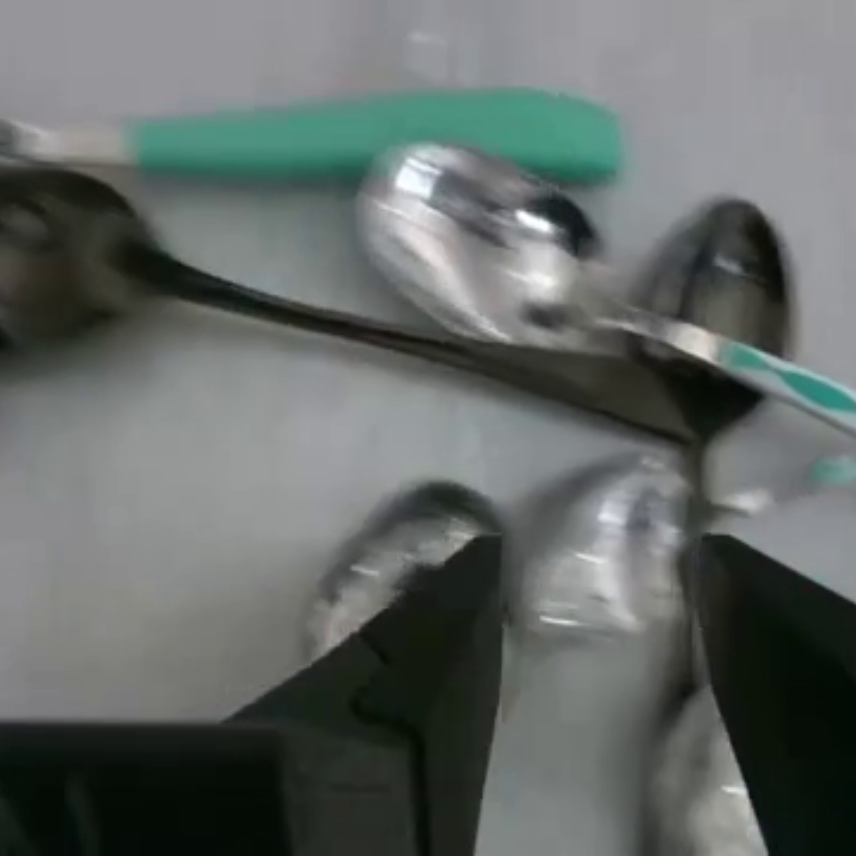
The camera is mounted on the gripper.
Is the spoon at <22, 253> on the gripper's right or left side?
left
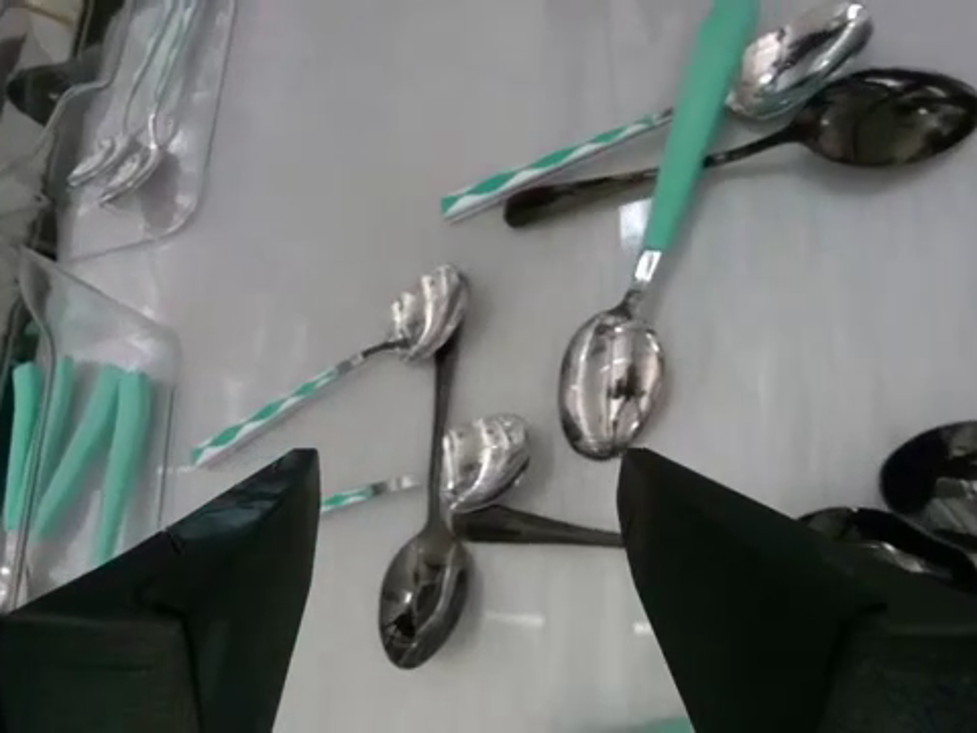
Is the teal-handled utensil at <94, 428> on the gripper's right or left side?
left
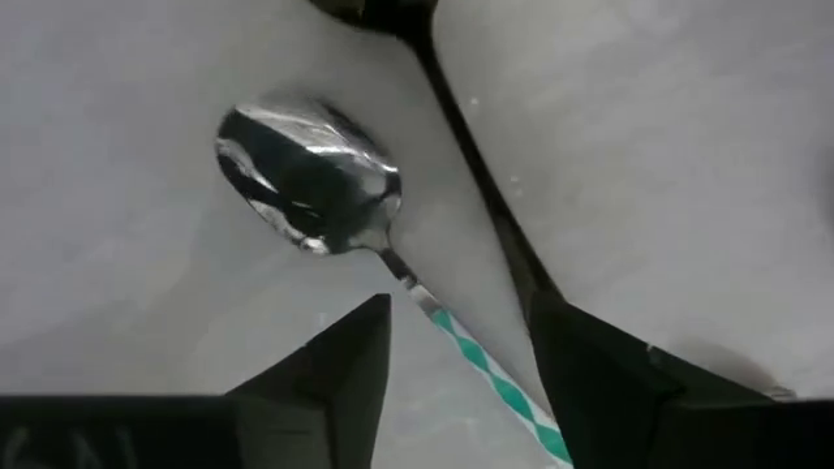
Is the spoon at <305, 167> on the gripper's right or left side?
left
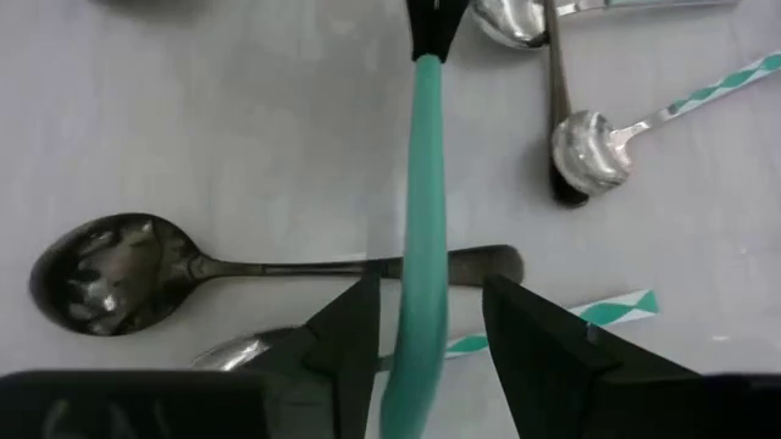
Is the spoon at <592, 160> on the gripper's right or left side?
right
